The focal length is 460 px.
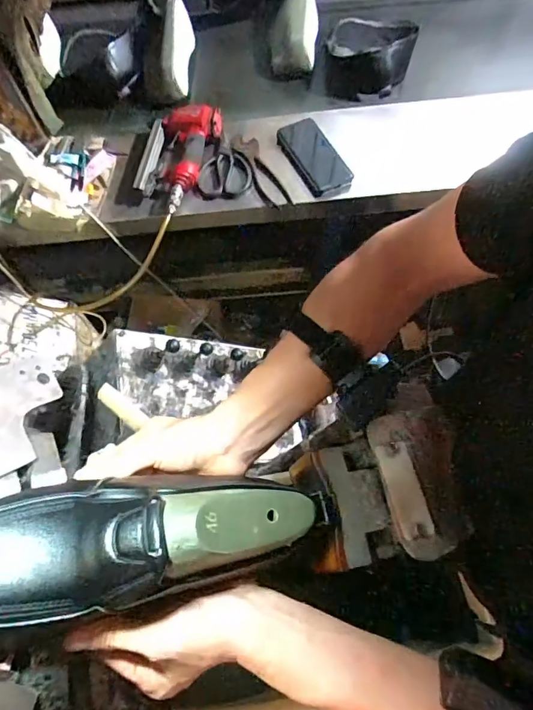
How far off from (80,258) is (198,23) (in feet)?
2.06

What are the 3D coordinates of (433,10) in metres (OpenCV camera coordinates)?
(0.370, -0.765, 1.018)

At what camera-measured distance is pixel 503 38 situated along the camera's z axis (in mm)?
1000

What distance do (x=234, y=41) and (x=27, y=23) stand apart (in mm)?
462

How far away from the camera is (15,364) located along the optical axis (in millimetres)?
864

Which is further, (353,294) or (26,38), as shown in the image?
(26,38)

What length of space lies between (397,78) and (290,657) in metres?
1.06

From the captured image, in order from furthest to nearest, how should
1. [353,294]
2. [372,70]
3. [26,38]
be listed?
[372,70]
[26,38]
[353,294]

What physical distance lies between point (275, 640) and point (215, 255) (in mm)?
1145

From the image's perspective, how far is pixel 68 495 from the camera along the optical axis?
339 mm

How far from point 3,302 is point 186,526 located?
777 mm

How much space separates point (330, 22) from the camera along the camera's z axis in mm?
1083

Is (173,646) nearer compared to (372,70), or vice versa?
(173,646)

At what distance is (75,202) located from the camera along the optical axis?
0.85 metres

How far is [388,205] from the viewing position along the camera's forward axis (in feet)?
2.88

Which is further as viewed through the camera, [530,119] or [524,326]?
[530,119]

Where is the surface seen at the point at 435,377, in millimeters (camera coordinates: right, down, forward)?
(158, 21, 429)

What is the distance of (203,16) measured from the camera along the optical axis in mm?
1074

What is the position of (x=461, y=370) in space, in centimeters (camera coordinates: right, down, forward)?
(17.9, 1.5, 42.1)

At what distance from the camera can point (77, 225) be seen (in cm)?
86.0

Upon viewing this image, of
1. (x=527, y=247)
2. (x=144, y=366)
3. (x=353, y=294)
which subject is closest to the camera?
(x=527, y=247)

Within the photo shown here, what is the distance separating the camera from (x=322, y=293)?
1.485 ft

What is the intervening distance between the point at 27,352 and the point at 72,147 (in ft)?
1.38
